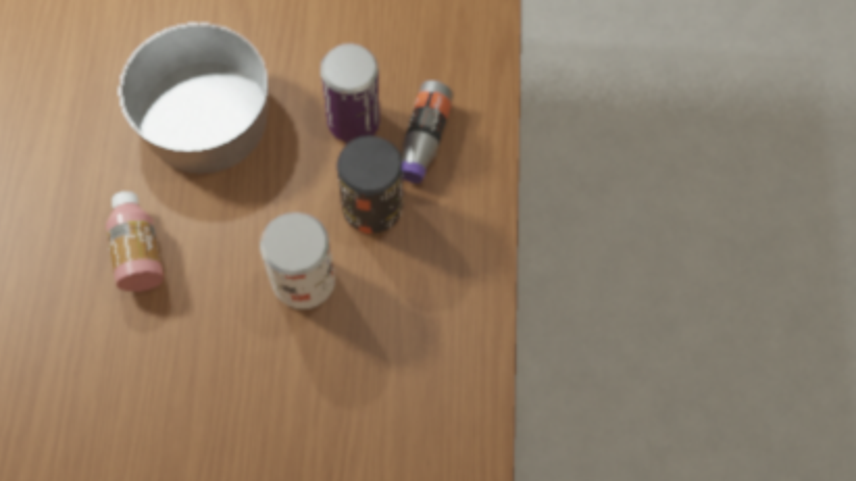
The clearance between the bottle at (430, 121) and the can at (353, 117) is 1.5 inches.
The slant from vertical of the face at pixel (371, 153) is 90°.
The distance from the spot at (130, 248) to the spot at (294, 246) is 8.0 inches.
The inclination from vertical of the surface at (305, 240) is 90°.
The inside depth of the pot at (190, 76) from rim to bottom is 2.6 inches.
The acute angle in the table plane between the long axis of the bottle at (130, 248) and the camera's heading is 19°.
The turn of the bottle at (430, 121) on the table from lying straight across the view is 75°.
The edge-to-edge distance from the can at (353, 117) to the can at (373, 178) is 2.0 inches.
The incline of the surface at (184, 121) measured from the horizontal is 0°.
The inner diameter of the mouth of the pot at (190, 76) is 6.8 inches.
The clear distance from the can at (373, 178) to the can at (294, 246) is 2.0 inches.
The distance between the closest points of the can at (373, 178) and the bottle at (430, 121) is 0.4 inches.
